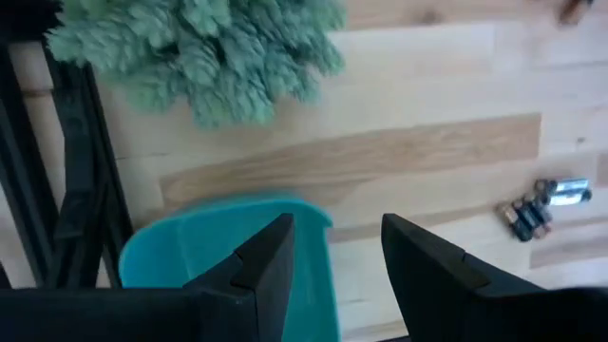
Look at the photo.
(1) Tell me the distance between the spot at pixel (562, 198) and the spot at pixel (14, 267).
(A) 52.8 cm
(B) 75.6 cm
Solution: (A)
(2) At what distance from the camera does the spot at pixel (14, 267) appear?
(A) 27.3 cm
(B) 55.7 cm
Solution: (A)
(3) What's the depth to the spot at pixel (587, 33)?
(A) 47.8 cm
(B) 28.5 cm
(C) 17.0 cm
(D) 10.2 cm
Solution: (B)
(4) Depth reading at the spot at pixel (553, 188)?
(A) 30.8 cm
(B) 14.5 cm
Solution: (A)
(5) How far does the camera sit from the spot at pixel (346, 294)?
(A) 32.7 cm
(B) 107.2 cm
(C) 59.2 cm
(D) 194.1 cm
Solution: (A)
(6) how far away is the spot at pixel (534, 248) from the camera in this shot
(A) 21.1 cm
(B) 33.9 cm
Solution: (B)
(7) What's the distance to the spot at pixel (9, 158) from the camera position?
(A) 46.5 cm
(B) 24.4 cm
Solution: (B)
